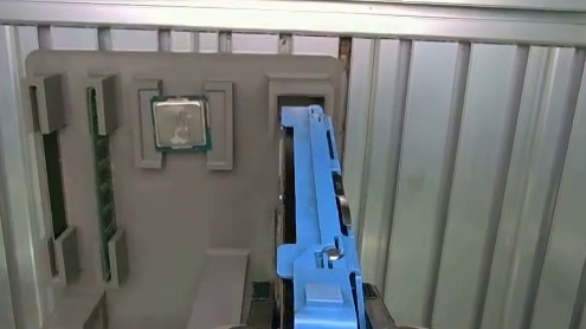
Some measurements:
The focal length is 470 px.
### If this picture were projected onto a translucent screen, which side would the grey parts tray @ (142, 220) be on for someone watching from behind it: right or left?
right

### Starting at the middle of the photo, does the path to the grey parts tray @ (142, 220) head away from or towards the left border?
towards

